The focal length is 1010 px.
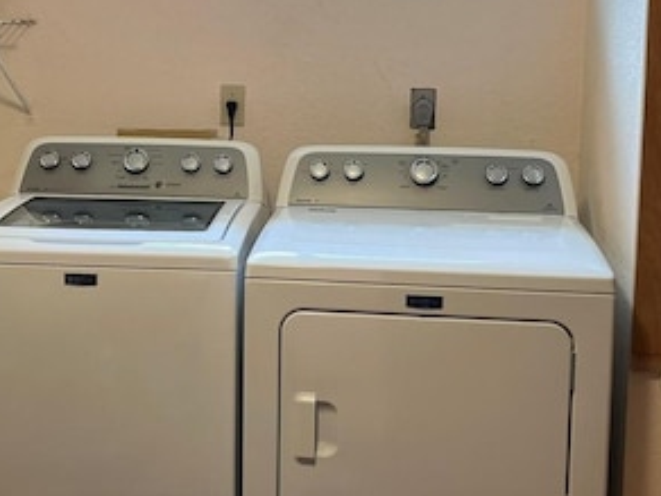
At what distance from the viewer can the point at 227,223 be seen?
2.17m

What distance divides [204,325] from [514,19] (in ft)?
3.80

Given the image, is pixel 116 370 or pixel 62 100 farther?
pixel 62 100

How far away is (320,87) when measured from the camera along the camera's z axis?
2.59 meters

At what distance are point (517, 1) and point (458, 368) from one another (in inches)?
41.7

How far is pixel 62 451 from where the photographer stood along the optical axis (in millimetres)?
2023

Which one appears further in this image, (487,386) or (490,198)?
(490,198)

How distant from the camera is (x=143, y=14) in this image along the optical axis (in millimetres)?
2581

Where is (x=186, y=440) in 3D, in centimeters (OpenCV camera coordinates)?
(-28, 38, 200)

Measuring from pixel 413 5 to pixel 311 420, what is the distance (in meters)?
1.14

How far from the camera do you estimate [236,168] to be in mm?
2429

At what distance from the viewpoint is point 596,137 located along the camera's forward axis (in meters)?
2.38

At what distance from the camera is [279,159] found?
263cm

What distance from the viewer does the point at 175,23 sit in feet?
8.46

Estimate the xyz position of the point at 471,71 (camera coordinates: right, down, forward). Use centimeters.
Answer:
(36, -45, 256)

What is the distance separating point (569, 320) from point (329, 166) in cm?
75

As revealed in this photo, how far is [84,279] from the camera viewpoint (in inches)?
76.7

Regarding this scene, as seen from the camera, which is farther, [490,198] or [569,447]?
[490,198]

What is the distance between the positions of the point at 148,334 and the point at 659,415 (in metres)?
1.00

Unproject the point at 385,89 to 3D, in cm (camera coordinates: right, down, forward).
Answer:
(14, -41, 258)

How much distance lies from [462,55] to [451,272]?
34.0 inches
